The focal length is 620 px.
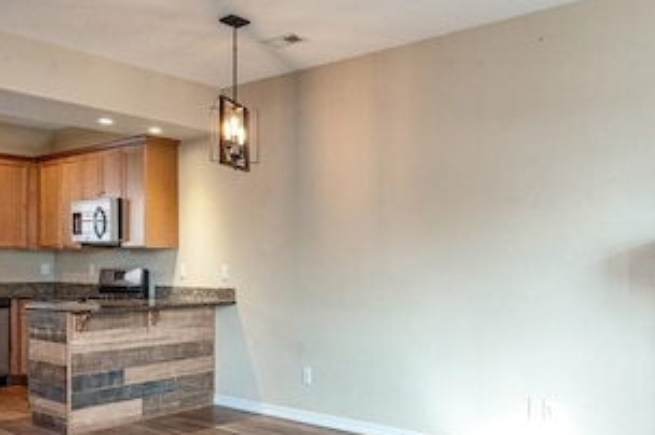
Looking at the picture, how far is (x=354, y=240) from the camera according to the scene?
4.63 metres

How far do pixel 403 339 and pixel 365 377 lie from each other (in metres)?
0.47

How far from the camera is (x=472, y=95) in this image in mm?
4000

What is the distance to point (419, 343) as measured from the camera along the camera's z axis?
415cm

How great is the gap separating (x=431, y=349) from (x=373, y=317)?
1.79 ft

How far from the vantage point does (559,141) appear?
3553mm

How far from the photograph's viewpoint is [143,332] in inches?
203

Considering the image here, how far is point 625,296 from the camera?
10.4 feet

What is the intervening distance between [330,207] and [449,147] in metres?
1.12

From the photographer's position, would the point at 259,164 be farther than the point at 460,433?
Yes

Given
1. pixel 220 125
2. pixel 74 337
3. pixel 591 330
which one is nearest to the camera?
pixel 591 330

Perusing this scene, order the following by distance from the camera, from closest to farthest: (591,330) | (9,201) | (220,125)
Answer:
1. (591,330)
2. (220,125)
3. (9,201)

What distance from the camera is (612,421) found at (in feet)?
10.3

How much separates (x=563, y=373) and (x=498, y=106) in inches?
65.9

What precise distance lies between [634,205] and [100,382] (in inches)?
154

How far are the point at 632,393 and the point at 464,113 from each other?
79.0 inches

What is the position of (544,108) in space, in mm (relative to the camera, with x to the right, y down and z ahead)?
(1289, -631, 3643)

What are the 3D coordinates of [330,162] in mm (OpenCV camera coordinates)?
(57, -389, 4855)

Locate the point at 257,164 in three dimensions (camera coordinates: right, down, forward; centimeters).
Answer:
(-53, -40, 541)

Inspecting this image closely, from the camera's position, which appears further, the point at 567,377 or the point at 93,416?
the point at 93,416

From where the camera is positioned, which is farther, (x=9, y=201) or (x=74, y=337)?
(x=9, y=201)

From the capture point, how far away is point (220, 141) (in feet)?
13.0

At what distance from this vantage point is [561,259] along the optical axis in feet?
11.4
